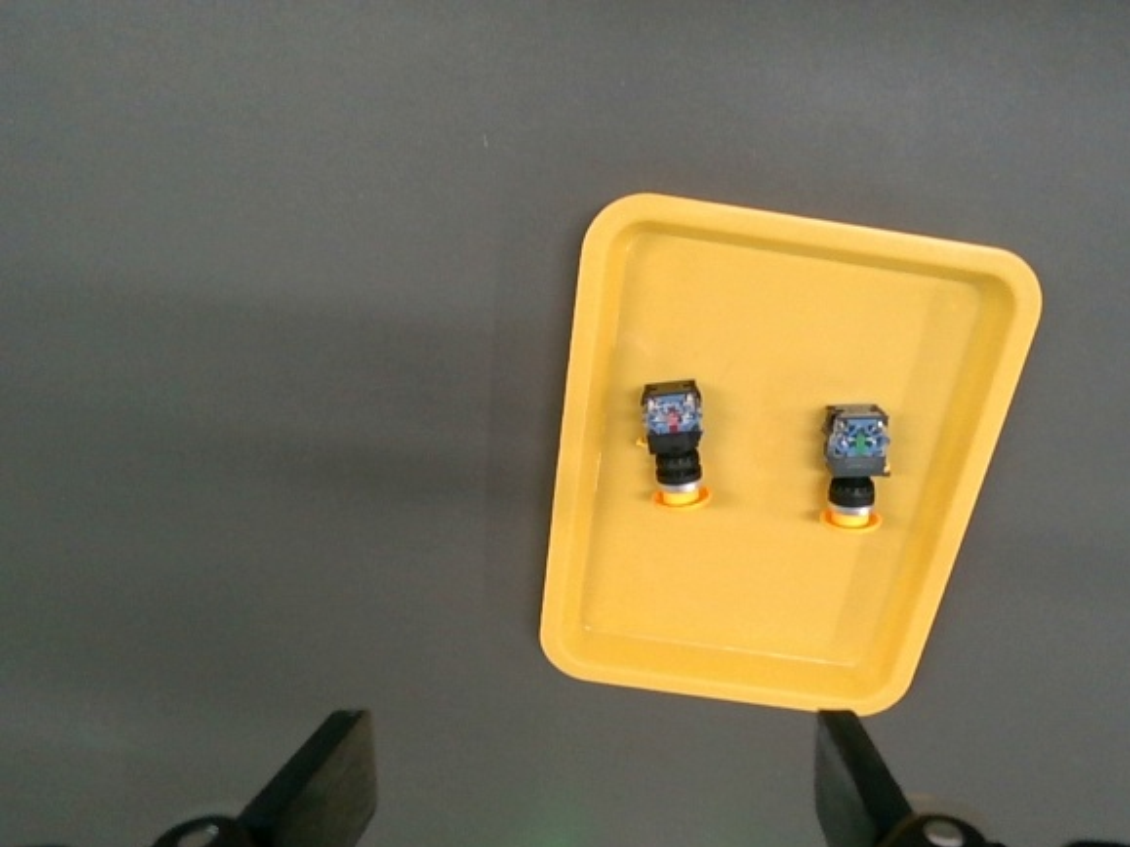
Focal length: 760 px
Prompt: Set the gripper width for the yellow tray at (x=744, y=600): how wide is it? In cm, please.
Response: 26.0 cm.

